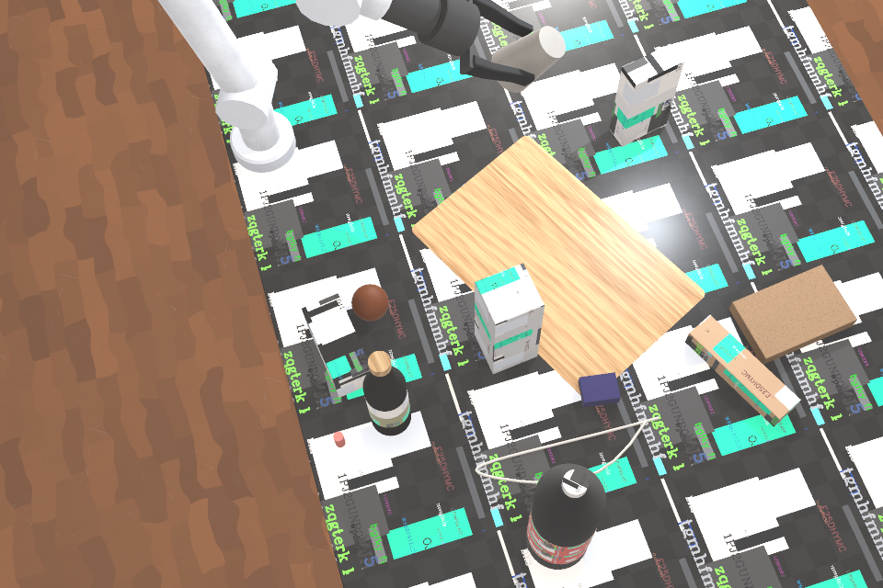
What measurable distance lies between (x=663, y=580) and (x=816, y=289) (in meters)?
0.50

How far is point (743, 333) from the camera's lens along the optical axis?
1689 millimetres

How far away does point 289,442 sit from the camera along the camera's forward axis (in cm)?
242.8

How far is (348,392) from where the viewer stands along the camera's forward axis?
5.458 feet

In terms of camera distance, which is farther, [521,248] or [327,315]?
[521,248]

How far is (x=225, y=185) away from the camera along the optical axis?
2.70 meters

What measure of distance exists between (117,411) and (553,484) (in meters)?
1.42

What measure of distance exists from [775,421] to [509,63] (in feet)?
2.11

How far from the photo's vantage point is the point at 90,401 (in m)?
2.48

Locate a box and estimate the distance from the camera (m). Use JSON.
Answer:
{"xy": [742, 370], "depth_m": 1.629}

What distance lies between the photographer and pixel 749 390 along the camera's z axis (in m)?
1.62

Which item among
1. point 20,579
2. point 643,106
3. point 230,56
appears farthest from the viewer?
point 20,579

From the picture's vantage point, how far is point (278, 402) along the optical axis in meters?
2.47

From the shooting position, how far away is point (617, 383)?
1.64 m

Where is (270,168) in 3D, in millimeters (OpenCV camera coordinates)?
(-280, -206, 1819)

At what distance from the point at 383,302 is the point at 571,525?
501mm

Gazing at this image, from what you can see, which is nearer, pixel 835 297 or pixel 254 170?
pixel 835 297

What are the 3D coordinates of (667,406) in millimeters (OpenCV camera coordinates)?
(335, 167, 1647)
